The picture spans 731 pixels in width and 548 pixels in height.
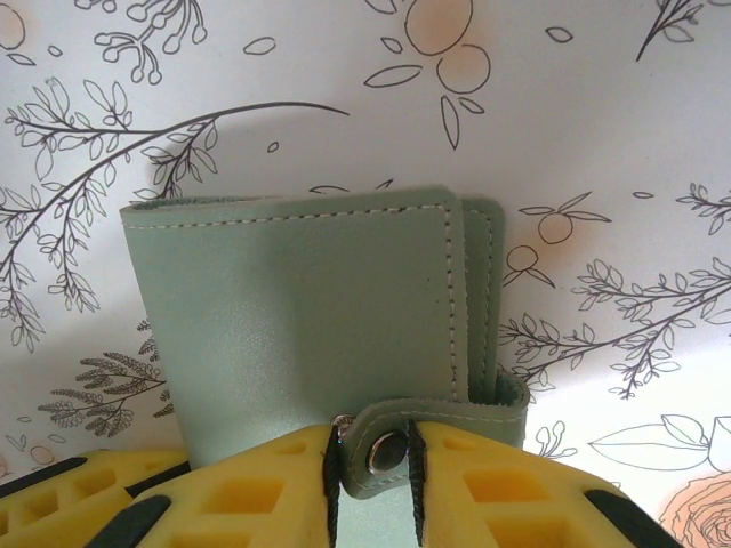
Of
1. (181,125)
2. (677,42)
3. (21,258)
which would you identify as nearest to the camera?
(677,42)

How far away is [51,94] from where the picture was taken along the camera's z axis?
0.101 m

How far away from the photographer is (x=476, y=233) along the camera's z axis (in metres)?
0.091

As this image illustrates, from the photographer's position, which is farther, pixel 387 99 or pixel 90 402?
pixel 90 402

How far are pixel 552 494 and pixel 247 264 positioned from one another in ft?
0.212

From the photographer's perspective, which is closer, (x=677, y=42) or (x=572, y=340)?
(x=677, y=42)

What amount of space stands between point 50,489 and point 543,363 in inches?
5.20

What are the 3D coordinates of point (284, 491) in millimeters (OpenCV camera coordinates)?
(-12, 32, 65)

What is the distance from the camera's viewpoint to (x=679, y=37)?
76 millimetres

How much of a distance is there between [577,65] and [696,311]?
0.185ft

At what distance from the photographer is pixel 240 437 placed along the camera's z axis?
107 millimetres

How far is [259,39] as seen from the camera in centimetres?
8.9

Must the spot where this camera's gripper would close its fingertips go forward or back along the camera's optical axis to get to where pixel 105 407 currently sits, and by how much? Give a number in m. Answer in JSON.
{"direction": "forward", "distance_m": 0.042}

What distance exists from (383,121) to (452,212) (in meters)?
0.026

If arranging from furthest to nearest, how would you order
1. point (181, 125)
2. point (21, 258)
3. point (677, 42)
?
point (21, 258), point (181, 125), point (677, 42)

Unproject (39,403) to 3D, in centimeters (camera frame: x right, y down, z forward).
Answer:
(-10.5, 4.1, 14.0)

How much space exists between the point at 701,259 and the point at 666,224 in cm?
1.1

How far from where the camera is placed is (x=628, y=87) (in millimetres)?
80

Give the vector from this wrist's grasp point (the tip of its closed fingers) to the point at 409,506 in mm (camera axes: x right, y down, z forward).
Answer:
(8, 20, 12)

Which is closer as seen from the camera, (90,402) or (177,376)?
(177,376)

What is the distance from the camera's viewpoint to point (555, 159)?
0.087m

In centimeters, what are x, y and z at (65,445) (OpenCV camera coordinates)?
(-10.0, 5.7, 14.5)

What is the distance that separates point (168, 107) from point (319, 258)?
0.050 m

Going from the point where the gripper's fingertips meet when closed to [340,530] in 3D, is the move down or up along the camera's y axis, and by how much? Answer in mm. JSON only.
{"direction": "down", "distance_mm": 30}

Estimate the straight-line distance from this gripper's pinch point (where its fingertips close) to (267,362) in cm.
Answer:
2.8

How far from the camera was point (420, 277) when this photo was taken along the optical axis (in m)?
0.082

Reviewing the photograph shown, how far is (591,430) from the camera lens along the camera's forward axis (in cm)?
10.8
